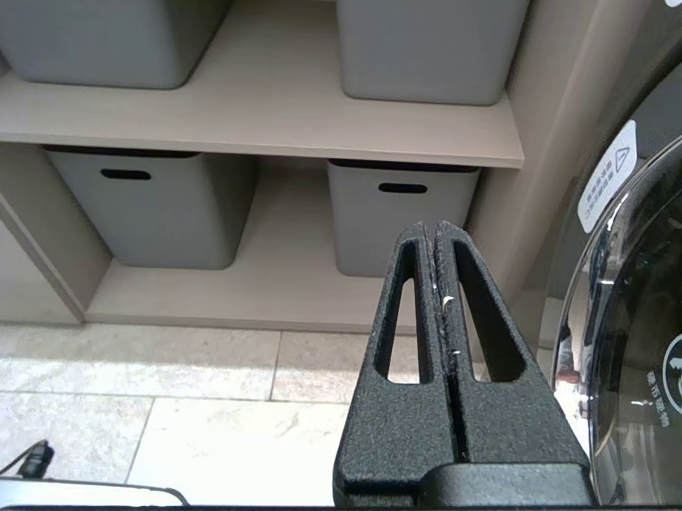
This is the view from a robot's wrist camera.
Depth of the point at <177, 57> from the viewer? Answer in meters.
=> 0.66 meters
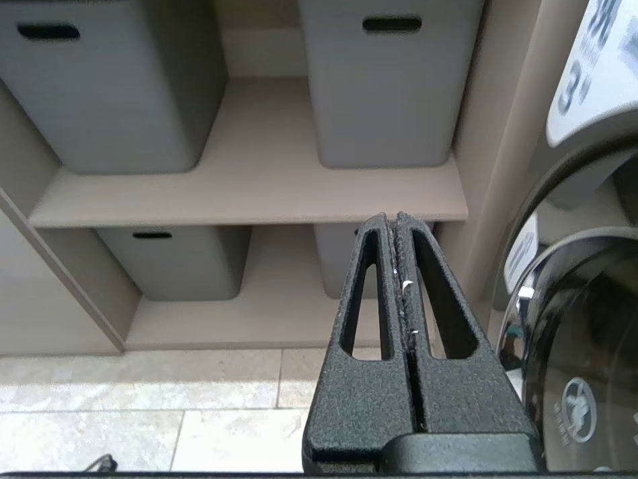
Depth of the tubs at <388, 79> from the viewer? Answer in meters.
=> 0.63 meters
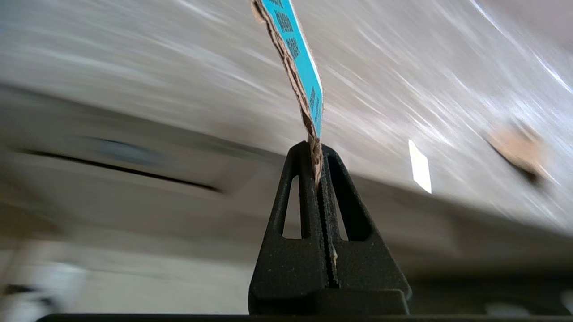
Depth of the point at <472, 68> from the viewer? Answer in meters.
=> 0.51 meters
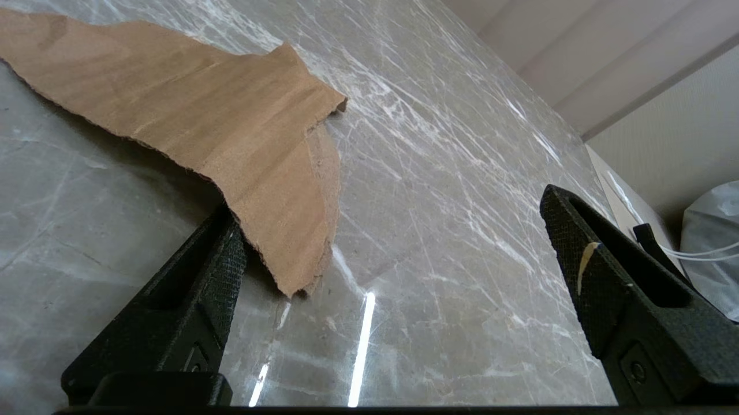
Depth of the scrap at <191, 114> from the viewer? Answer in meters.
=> 0.12 meters
